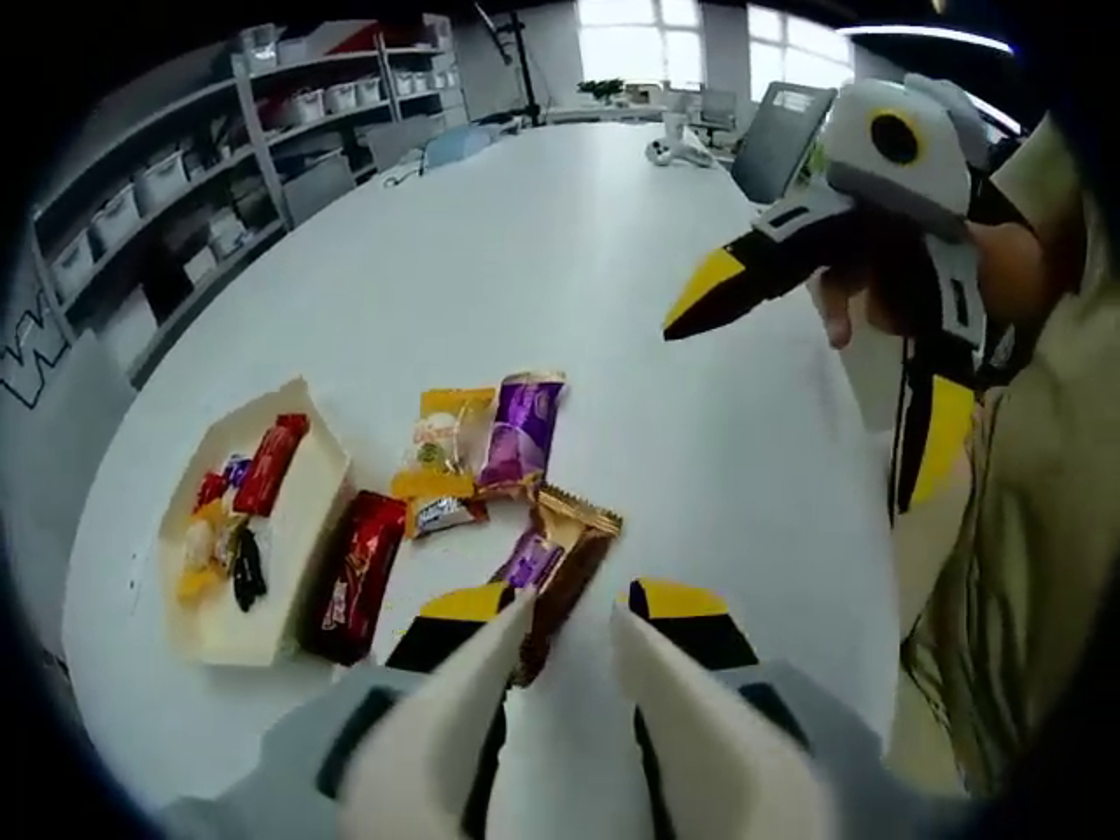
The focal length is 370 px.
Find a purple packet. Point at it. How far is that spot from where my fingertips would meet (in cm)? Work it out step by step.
Where the fingertips would meet: at (560, 564), depth ~ 12.4 cm
Purple packet: at (522, 427), depth ~ 18.2 cm
Forward = object depth - fingertip depth = 18.2 - 12.4 = 5.8 cm
Right of the fingertips ~ -2.0 cm
Down from the fingertips ~ -4.7 cm
Distance = sqrt(forward**2 + right**2 + down**2) = sqrt(5.8**2 + (-2.0)**2 + (-4.7)**2) = 7.7 cm
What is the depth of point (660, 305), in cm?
26.2
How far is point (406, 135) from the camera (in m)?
1.724
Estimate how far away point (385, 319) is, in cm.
29.8
